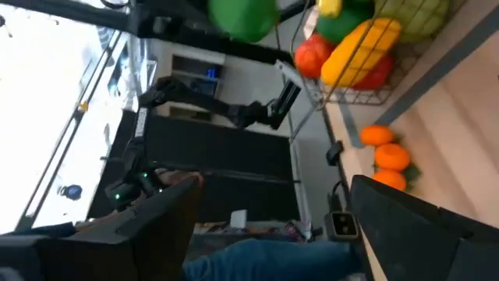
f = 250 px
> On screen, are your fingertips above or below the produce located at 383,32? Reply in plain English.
In the picture, the fingertips are below the produce located at 383,32.
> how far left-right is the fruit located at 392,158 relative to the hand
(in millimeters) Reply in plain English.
To be in line with the fruit located at 392,158, the fingertips should slide 184 millimeters to the right.
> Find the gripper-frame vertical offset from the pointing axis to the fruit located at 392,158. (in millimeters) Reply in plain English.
The up/down offset of the fruit located at 392,158 from the tool axis, in the gripper's own frame, is 87 millimeters down.
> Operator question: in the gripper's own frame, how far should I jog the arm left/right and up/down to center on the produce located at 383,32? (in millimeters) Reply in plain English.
In the gripper frame, pointing the fingers straight at the produce located at 383,32 calls for a shift of 152 millimeters to the right and 74 millimeters up.
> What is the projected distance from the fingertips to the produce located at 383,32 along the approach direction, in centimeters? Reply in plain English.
The remaining forward travel before the fingers are even with the produce located at 383,32 is 24 centimeters.
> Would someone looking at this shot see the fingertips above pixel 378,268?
Yes.
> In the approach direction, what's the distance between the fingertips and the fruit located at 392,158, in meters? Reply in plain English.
For the fingertips to be even with the fruit located at 392,158, the arm must advance 0.22 meters.
